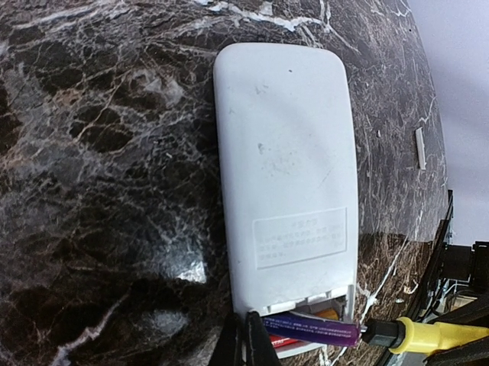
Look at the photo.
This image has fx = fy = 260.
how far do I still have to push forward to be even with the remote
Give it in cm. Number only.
2.0

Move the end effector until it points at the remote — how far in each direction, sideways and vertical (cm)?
right 1.4, up 5.3

